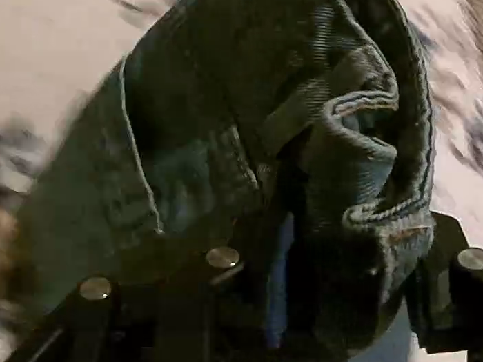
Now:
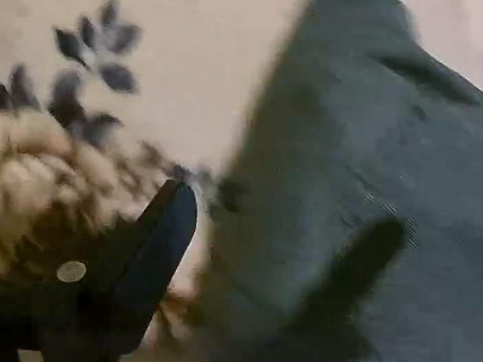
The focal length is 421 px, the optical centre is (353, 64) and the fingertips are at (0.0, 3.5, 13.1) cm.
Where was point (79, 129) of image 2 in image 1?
out of view
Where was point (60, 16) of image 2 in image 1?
out of view
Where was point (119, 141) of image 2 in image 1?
[20, 208]
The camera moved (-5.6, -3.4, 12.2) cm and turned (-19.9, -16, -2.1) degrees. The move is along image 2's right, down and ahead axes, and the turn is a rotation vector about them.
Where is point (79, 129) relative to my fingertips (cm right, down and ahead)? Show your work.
In image 1: out of view, so can't triangulate
Depth ≈ 17.3 cm
Right of the camera ≈ -13.5 cm
Down from the camera ≈ 3.2 cm
From the fingertips = (right, down, depth) − fingertips = (-13.5, 3.2, 17.3) − (0.0, 3.5, 13.1) = (-13.5, -0.3, 4.2) cm
Is that point where the fingertips would close? no
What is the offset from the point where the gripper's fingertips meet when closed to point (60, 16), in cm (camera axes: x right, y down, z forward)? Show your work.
In image 1: out of view, so can't triangulate
Depth ≈ 18.5 cm
Right of the camera ≈ -15.7 cm
Down from the camera ≈ -2.6 cm
From the fingertips = (right, down, depth) − fingertips = (-15.7, -2.6, 18.5) − (0.0, 3.5, 13.1) = (-15.7, -6.1, 5.4) cm
Is that point where the fingertips would close? no
